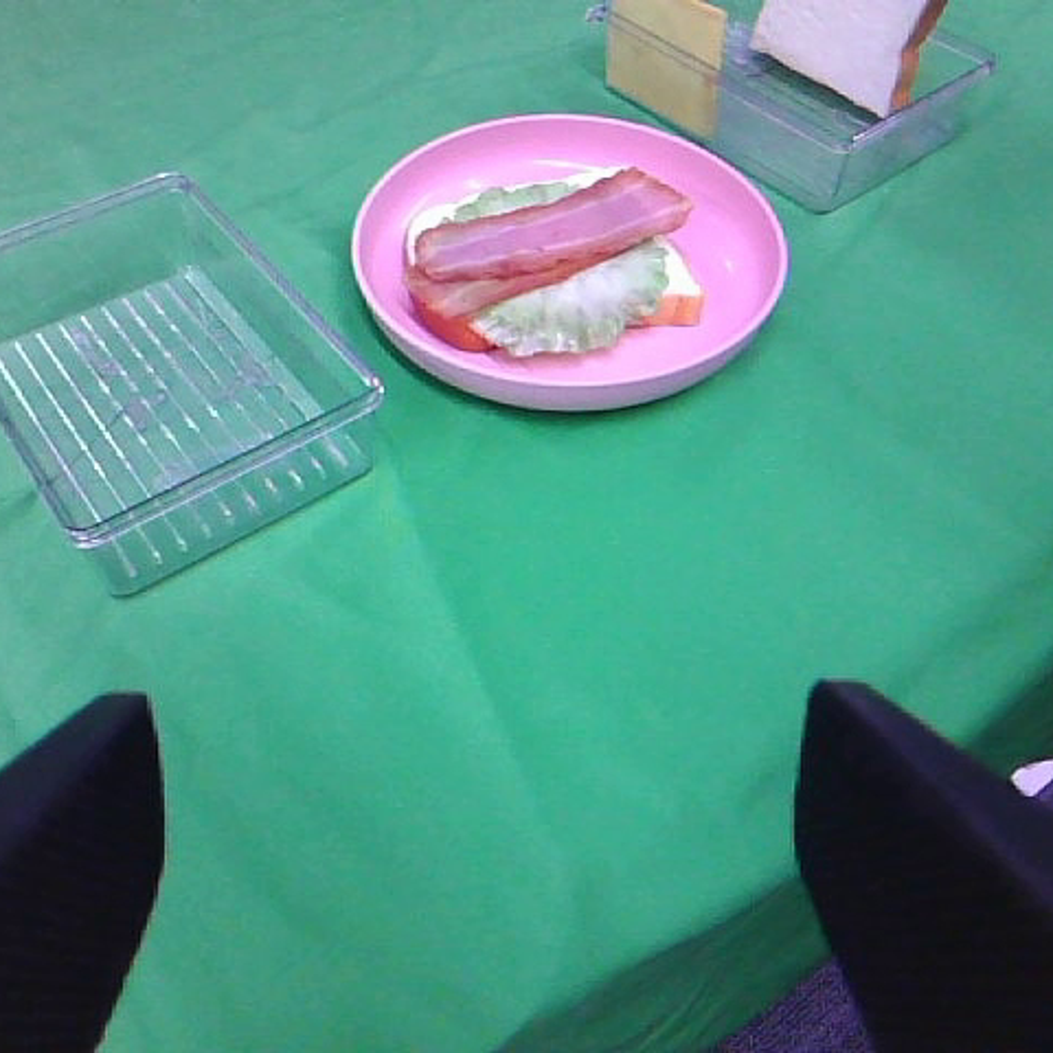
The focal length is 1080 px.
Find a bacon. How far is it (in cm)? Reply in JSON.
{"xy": [628, 207], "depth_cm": 53.2}
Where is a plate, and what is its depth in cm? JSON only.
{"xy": [731, 240], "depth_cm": 55.2}
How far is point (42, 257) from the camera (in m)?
0.517
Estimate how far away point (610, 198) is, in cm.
53.7
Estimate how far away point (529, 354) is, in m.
0.497
